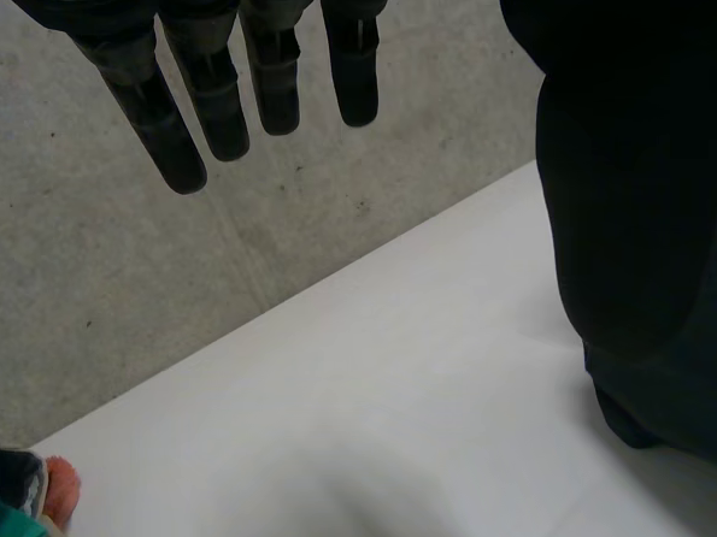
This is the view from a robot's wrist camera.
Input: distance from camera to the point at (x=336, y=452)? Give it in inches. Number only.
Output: 12.0
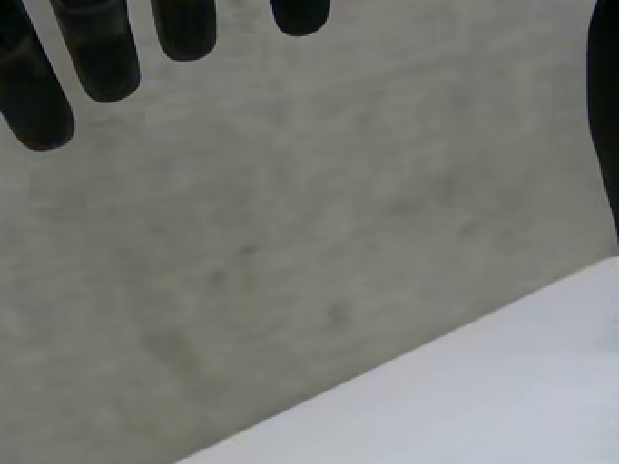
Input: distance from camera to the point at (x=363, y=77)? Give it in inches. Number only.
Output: 31.0
